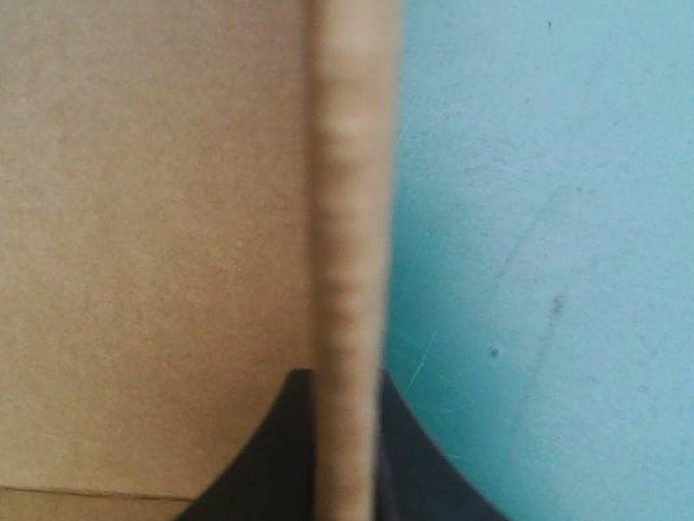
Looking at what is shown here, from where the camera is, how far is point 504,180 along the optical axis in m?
0.332

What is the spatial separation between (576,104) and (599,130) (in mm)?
18

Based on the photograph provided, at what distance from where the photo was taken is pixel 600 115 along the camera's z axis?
0.327 metres

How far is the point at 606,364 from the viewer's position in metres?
0.313

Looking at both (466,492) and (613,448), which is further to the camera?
(613,448)

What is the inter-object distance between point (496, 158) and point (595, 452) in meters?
0.150

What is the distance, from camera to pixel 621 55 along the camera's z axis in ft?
1.076

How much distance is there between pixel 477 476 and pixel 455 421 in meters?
0.027

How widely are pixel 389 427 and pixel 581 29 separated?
299 mm

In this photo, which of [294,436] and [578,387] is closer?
[294,436]

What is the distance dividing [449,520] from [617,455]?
0.267 metres

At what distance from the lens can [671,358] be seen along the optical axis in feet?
1.011

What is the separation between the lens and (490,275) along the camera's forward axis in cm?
32.7

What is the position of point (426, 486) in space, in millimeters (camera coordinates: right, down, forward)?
(10, 28, 81)

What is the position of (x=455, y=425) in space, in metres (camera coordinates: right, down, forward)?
(0.053, 0.081, 0.322)

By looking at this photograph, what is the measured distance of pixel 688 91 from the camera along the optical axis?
321mm

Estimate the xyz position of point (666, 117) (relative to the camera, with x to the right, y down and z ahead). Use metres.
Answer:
(0.156, -0.070, 0.321)

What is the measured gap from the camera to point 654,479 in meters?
0.303

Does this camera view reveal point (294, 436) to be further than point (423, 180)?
No

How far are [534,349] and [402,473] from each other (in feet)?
0.821

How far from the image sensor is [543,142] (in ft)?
1.083
